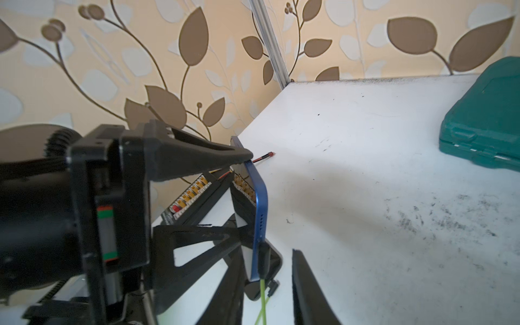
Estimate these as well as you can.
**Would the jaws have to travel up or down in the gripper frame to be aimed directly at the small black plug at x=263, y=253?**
down

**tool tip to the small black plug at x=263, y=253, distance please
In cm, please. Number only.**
3.8

